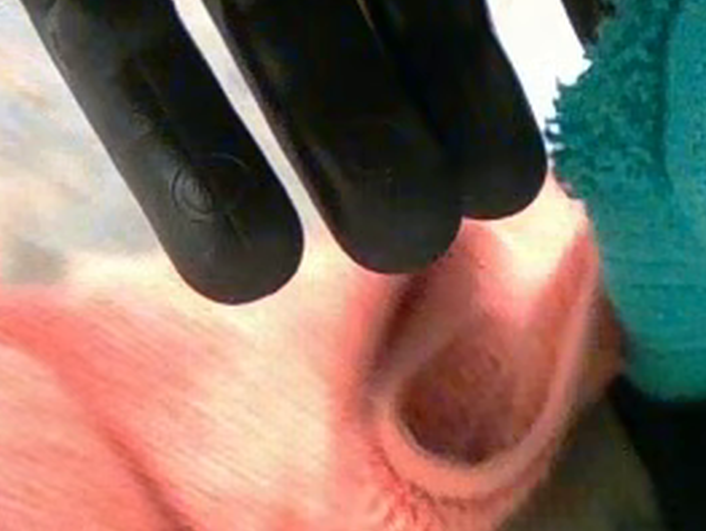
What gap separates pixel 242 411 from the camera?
212mm

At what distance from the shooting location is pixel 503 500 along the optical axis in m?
0.18

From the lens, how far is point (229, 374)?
22.2cm

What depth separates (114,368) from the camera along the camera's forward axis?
0.23 meters

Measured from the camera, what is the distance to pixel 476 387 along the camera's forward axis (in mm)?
191

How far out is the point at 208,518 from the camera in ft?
0.63

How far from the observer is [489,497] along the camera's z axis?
0.18 m

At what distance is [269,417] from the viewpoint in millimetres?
208
